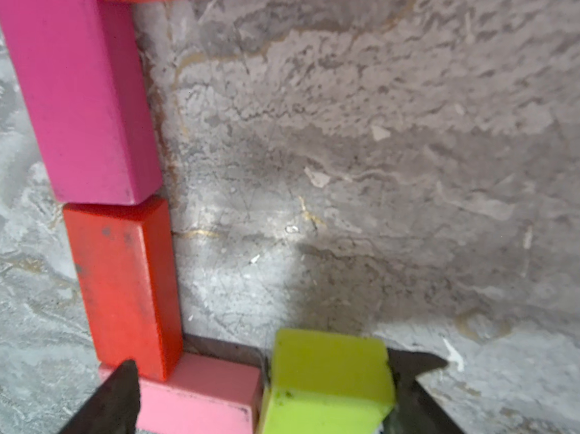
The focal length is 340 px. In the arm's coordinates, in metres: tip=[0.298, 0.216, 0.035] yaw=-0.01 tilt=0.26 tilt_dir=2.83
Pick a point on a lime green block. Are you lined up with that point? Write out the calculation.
Lime green block: pixel (330, 398)
Going straight down, the gripper lands at: (280, 319)
Offset right in the picture ≈ 0.018 m
Offset up in the picture ≈ 0.008 m (measured parallel to the ground, though from here the point appears below the landing spot)
Picture right, in the arm's axes = (cos(yaw), sin(yaw)) = (cos(-0.01), sin(-0.01)) = (1.000, -0.010)
Picture up, in the arm's axes = (-sin(yaw), cos(yaw)) = (0.010, 1.000)
Move = offset right · picture right + offset up · picture up = 0.018 · (1.000, -0.010) + 0.008 · (0.010, 1.000) = (0.018, 0.008) m
Goal = tip + move = (0.298, 0.216) + (0.018, 0.008) = (0.316, 0.224) m
Length of the move = √(0.018² + 0.008²) = 0.01970 m
Lined up (within 0.02 m)? 0.01970 < 0.02, so yes
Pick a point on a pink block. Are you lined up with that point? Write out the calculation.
Pink block: pixel (68, 33)
Going straight down, the gripper lands at: (280, 319)
Offset right in the picture ≈ -0.047 m
Offset up in the picture ≈ 0.084 m
Picture right, in the arm's axes = (cos(yaw), sin(yaw)) = (cos(-0.01), sin(-0.01)) = (1.000, -0.010)
Picture up, in the arm's axes = (-sin(yaw), cos(yaw)) = (0.010, 1.000)
Move = offset right · picture right + offset up · picture up = -0.047 · (1.000, -0.010) + 0.084 · (0.010, 1.000) = (-0.046, 0.084) m
Goal = tip + move = (0.298, 0.216) + (-0.046, 0.084) = (0.252, 0.300) m
Length of the move = √((-0.046)² + 0.084²) = 0.096 m
Lined up (within 0.02 m)? 0.096 ≥ 0.02, so no
